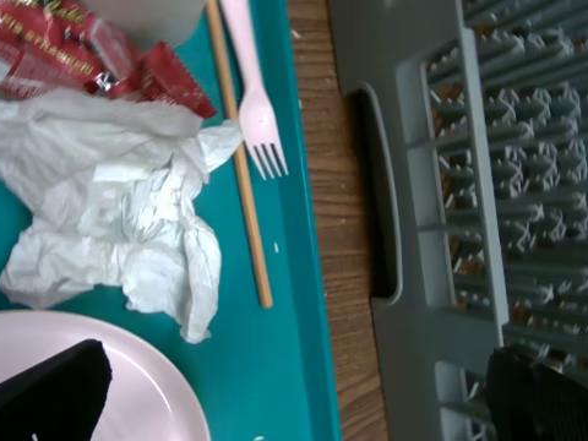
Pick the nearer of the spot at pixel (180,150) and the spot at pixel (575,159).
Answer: spot at pixel (180,150)
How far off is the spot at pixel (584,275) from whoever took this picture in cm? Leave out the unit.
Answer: 28.2
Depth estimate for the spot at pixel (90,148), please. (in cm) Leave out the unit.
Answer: 17.0
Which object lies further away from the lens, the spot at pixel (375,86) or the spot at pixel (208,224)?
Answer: spot at pixel (375,86)
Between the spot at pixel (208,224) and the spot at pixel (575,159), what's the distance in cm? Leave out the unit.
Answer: 36.4
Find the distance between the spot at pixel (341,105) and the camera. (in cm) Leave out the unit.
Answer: 29.1
